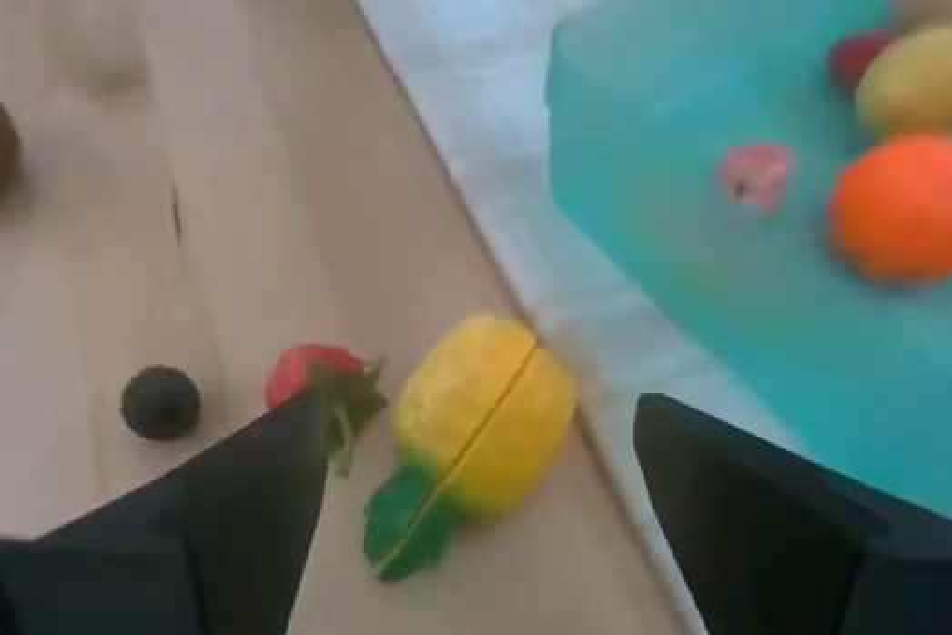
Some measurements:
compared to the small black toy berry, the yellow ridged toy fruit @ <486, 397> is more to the right in this shot.
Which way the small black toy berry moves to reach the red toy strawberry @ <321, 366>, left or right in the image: right.
